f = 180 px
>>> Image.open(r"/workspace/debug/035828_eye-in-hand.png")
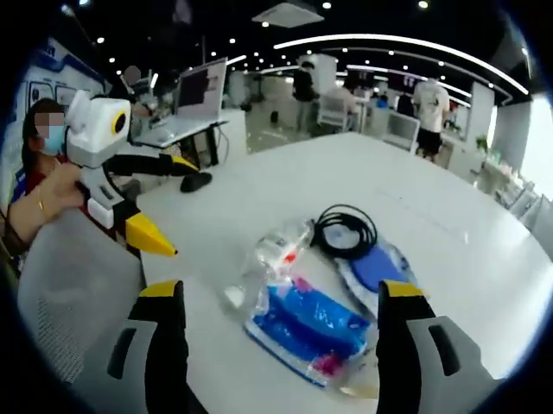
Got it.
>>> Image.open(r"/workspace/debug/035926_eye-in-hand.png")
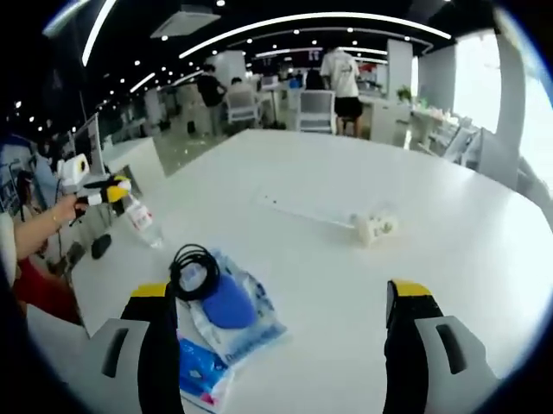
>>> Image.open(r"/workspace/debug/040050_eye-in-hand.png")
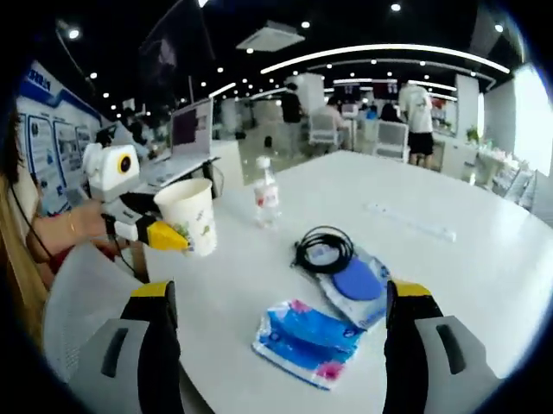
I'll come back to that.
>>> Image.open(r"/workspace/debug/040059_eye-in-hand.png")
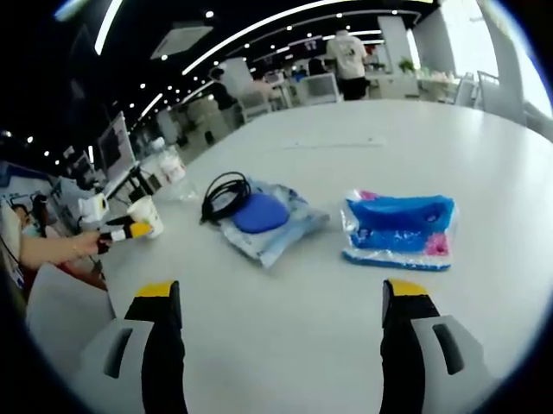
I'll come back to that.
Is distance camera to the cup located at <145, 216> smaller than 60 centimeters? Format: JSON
{"answer": true}

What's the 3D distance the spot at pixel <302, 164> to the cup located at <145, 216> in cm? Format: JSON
{"answer_cm": 35.8}

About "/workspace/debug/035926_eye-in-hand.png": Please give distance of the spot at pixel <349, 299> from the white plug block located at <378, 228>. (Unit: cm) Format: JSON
{"answer_cm": 14.4}

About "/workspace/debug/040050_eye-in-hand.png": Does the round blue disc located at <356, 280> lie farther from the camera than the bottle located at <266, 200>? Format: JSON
{"answer": false}

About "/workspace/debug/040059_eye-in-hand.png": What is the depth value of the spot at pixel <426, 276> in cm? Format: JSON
{"answer_cm": 13.1}

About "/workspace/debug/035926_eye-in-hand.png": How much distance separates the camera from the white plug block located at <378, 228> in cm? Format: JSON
{"answer_cm": 31.3}

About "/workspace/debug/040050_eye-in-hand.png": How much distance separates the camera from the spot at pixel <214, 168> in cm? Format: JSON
{"answer_cm": 197.6}

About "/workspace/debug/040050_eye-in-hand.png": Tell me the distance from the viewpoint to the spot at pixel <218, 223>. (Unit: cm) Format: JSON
{"answer_cm": 50.4}

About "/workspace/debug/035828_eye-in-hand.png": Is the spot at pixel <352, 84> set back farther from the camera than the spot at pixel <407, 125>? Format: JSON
{"answer": true}

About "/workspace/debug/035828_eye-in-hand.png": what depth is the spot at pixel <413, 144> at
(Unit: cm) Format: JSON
{"answer_cm": 174.2}

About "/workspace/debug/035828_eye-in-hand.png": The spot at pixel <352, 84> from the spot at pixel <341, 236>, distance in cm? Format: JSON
{"answer_cm": 366.6}

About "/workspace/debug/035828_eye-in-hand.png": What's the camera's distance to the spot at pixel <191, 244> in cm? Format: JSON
{"answer_cm": 30.3}

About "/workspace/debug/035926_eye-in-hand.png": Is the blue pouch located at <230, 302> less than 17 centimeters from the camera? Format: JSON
{"answer": false}

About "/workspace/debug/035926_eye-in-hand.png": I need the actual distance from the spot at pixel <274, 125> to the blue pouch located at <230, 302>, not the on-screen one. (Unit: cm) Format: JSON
{"answer_cm": 378.8}

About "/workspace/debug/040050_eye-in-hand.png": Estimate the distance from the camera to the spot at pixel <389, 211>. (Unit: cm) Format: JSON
{"answer_cm": 46.7}

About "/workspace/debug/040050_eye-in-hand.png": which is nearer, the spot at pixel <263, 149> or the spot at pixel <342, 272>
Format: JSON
{"answer": "spot at pixel <342, 272>"}

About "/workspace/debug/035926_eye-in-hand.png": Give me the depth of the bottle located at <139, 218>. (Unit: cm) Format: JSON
{"answer_cm": 31.4}

